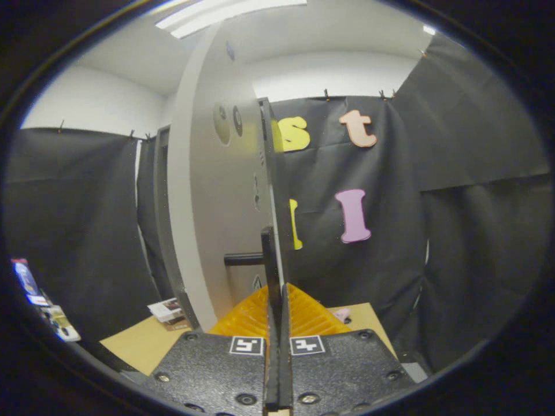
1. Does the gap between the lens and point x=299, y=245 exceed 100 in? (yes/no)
no
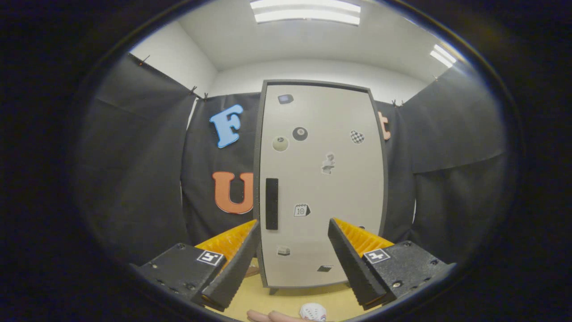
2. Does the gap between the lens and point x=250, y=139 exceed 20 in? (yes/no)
yes
